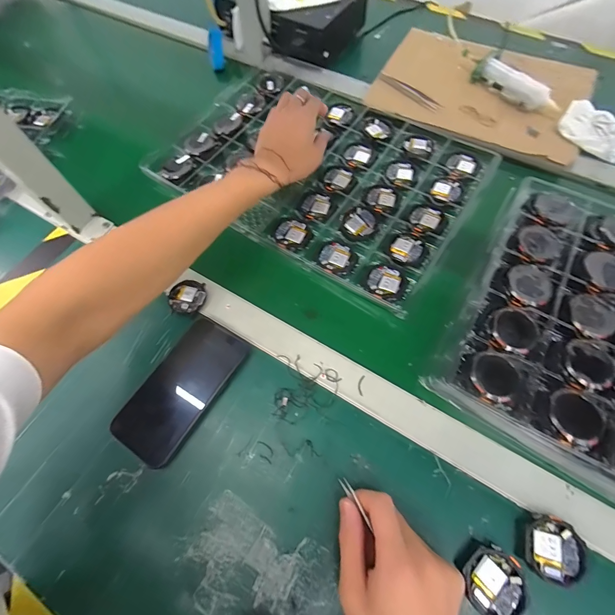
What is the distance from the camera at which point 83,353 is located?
26.8 centimetres

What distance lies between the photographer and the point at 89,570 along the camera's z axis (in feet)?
0.927

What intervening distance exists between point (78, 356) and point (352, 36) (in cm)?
70.7

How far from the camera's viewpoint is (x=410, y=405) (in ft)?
1.087

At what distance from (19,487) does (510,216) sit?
0.608m

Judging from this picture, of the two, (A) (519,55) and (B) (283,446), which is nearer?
(B) (283,446)

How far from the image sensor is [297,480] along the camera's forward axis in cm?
30.7

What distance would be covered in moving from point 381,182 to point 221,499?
0.434m

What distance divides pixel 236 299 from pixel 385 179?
0.273 m

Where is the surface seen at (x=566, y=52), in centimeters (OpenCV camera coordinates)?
(47.3, -46.6, 58.3)

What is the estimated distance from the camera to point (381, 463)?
1.020ft

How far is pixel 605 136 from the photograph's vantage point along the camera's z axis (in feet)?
1.513

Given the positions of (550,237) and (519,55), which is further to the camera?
(519,55)

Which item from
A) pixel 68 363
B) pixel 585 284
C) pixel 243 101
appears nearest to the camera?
pixel 68 363

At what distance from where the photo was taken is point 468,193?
1.445 feet

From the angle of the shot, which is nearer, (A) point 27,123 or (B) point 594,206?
(B) point 594,206

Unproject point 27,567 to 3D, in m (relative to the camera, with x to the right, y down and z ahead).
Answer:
(-0.248, 0.230, 0.283)

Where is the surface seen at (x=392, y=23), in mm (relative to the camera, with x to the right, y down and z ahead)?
(166, -556, 625)

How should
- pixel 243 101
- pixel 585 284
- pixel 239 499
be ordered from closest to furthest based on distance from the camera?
pixel 239 499 < pixel 585 284 < pixel 243 101

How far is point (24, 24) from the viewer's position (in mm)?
735

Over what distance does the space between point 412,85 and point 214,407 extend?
581 millimetres

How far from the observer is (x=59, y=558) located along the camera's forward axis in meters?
0.286

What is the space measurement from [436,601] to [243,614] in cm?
15.8
